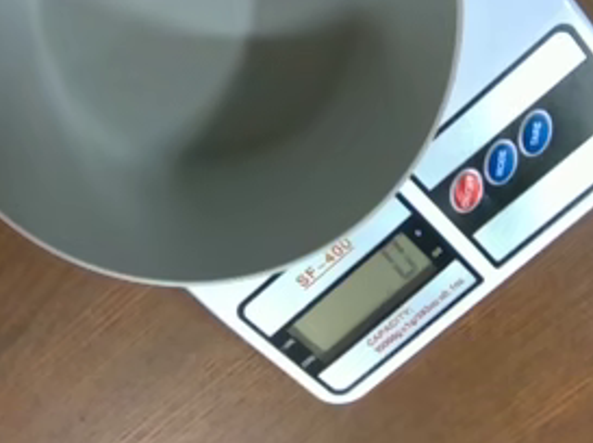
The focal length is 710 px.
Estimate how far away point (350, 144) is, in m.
0.183
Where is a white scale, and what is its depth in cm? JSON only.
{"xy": [548, 133], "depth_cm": 22.9}
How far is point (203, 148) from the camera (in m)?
0.202
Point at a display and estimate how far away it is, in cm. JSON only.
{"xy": [398, 263], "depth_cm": 23.9}
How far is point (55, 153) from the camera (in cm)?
18.5
